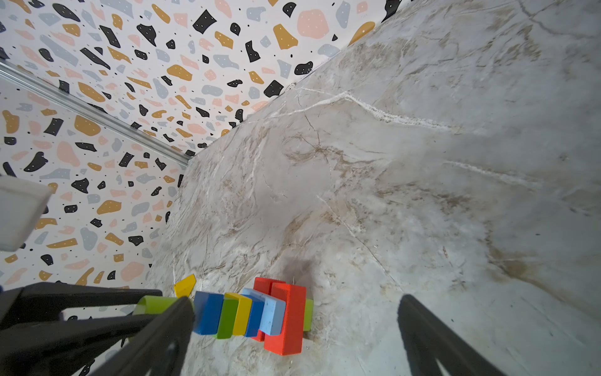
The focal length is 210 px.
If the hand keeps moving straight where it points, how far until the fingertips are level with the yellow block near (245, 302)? Roughly 7.7 centimeters ahead of the tips.
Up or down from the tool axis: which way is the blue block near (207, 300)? To aim directly at the blue block near (207, 300), the end effector must shift, in its own frame, down.
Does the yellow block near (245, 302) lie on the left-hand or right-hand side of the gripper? Easy: left.
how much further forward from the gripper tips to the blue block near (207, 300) It's 6.2 centimeters.
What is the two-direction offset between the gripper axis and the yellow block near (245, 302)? Move the gripper 4.9 centimeters left and 10.1 centimeters down.
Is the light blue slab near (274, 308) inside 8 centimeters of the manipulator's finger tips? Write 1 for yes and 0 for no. 0
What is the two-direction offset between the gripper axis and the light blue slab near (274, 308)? Move 2.0 centimeters left and 10.9 centimeters down.
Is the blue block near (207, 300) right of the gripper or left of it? Left, I think.
